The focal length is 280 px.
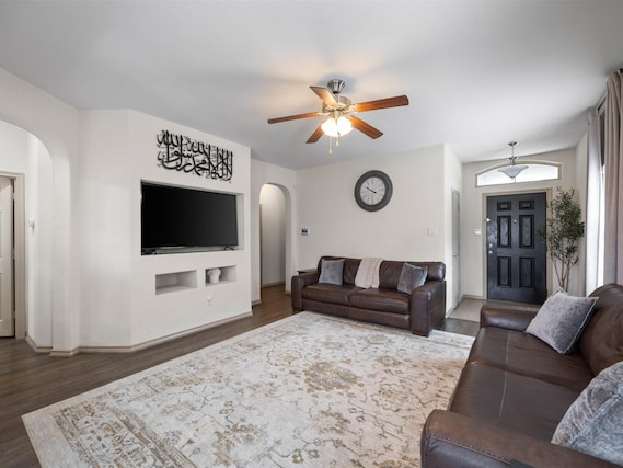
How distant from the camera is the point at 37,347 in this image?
302 centimetres

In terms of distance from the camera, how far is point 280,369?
8.55 ft

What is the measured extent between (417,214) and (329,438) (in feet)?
11.8

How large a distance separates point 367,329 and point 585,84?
3368mm

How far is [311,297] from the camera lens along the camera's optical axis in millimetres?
4473

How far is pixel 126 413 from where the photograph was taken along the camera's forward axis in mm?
1959

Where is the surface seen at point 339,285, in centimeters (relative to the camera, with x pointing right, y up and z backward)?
(46, -84, -463)

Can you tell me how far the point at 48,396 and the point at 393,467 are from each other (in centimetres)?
259

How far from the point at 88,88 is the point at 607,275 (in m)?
4.91

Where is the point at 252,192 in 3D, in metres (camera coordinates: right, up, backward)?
(-1.09, 0.76, -5.15)

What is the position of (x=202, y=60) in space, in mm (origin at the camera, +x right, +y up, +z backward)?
(-870, 1369, -2218)

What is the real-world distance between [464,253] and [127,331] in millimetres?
5756

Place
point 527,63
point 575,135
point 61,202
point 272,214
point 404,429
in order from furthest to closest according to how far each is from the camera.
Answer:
1. point 272,214
2. point 575,135
3. point 61,202
4. point 527,63
5. point 404,429

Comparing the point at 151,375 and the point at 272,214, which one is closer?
the point at 151,375

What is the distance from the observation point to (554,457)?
0.85m

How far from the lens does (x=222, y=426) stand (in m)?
1.84

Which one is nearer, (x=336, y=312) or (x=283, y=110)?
(x=283, y=110)

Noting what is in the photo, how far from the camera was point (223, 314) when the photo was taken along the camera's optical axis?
159 inches

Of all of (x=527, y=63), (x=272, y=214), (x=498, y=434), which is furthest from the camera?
(x=272, y=214)

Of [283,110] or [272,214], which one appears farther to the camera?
[272,214]

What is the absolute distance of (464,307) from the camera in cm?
497

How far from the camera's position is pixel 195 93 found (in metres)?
2.74

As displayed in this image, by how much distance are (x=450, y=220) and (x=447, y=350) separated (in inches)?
92.1
